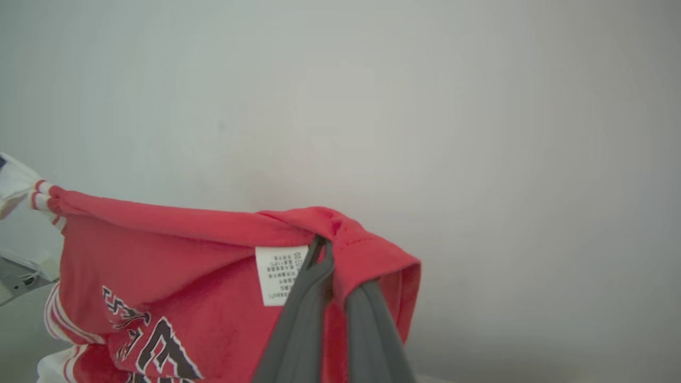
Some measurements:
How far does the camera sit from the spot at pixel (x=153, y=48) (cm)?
Its depth is about 36.4 cm.

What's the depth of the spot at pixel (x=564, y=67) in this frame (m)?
I'd say 0.234 m.

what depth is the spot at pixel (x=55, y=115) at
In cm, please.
The camera is 51.2 cm from the spot at pixel (x=55, y=115).

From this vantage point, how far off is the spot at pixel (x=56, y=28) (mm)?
406 mm, roughly.

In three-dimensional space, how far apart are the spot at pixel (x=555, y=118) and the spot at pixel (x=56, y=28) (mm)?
Just about 734 mm.

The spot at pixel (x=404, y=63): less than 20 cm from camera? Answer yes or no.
no

